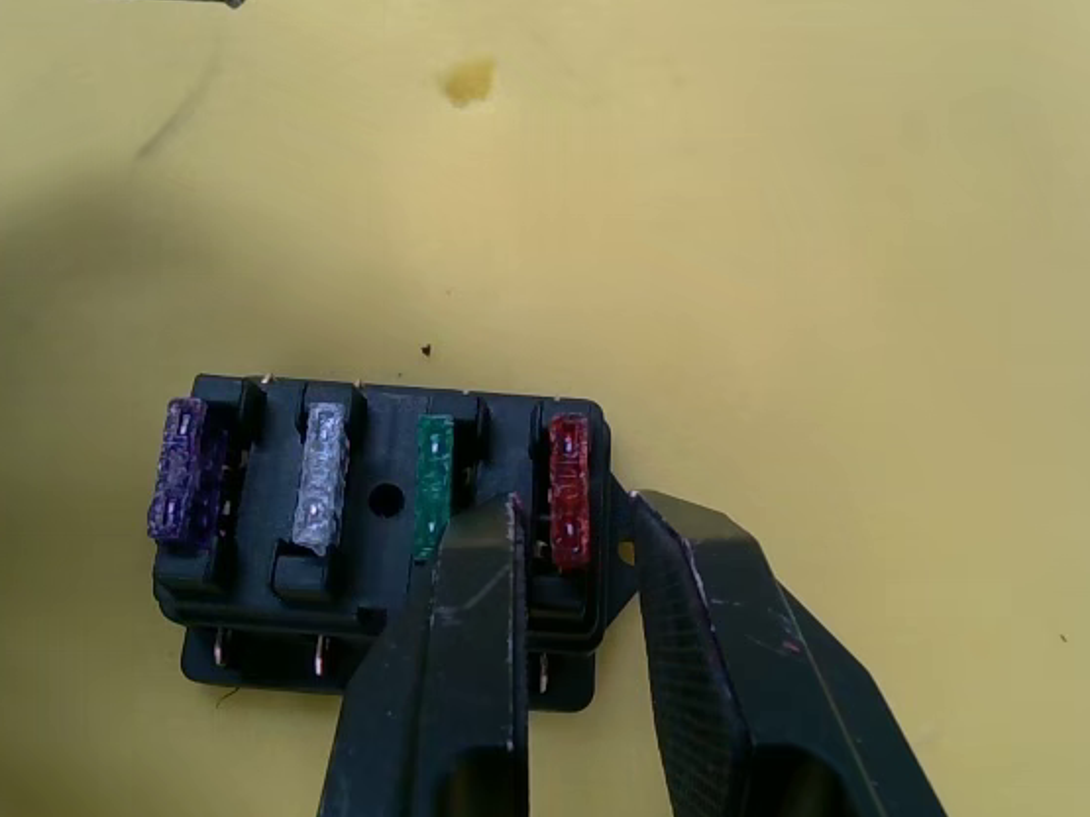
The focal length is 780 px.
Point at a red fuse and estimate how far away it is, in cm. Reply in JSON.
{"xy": [566, 490], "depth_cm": 10.6}
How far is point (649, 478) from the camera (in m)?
0.132
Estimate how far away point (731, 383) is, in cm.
13.8
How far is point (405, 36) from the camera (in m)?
0.165
